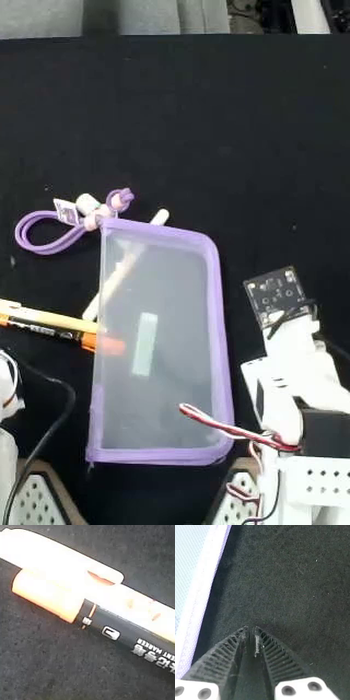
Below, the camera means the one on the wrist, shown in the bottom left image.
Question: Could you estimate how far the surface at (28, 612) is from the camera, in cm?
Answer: 14.7 centimeters.

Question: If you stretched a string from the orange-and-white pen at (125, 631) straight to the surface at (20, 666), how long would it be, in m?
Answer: 0.044 meters.

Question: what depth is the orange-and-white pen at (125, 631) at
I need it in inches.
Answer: 5.6 inches.

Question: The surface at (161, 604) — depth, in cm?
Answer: 14.5 centimeters.

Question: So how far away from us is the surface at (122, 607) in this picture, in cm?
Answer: 14.2 centimeters.

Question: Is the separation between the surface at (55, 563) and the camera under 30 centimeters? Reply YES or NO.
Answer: YES.

